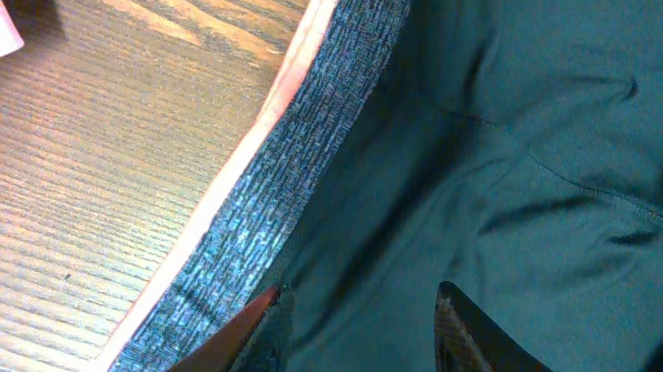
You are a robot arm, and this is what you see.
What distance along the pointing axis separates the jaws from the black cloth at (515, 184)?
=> 12.0 centimetres
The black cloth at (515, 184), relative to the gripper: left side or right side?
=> right
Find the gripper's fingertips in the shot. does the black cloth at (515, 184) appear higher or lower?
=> higher
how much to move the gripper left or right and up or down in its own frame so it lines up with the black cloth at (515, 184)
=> right: 9.4 centimetres, down: 2.9 centimetres
